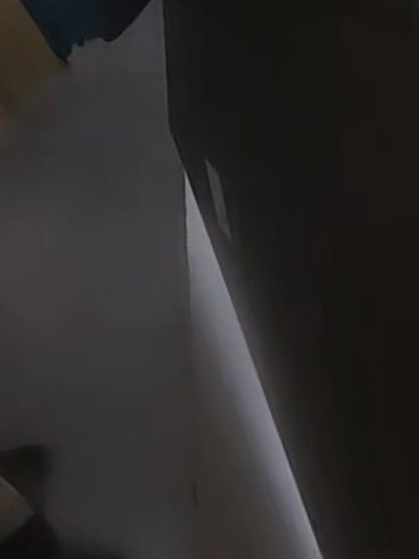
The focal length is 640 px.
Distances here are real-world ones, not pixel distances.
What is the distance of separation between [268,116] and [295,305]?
0.227 meters

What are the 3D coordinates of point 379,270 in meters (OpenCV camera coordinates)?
(0.179, -0.011, 0.701)

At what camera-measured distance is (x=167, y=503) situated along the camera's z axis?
1.256m

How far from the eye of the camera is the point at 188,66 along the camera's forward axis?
51.8cm

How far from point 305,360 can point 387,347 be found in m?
0.089

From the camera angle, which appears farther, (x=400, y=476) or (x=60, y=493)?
(x=60, y=493)

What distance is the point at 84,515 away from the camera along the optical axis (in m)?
1.268

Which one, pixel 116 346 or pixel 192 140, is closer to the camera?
pixel 192 140

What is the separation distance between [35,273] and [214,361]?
52.6 centimetres

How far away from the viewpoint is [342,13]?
19.91 inches

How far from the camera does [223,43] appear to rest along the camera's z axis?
19.86 inches

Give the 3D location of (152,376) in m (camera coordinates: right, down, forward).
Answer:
(-0.110, 0.180, 1.209)

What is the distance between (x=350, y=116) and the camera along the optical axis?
599 millimetres

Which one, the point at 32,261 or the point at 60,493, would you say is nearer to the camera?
the point at 32,261

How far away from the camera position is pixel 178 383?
1.212 metres

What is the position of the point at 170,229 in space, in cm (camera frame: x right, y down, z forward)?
(-6.7, -8.5, 107.1)

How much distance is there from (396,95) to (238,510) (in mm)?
451

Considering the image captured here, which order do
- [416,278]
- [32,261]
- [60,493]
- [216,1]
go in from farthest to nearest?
1. [60,493]
2. [32,261]
3. [416,278]
4. [216,1]

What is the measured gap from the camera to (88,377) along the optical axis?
1.212 m

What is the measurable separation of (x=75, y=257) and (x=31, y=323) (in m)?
0.161

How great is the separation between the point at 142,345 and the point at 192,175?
2.010 feet

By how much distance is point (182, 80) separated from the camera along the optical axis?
52.9 cm

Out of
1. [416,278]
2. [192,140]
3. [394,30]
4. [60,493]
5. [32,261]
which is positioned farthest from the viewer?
[60,493]
